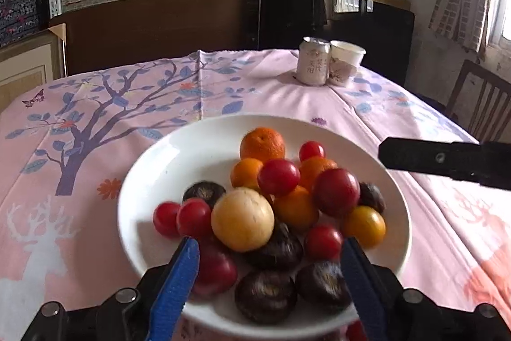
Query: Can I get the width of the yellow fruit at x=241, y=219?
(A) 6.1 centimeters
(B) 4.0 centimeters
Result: B
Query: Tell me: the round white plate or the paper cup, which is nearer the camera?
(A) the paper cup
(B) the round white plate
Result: B
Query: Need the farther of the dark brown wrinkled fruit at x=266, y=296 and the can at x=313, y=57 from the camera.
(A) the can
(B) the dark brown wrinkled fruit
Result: A
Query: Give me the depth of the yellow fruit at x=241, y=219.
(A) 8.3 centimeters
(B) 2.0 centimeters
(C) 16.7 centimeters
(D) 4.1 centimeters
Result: C
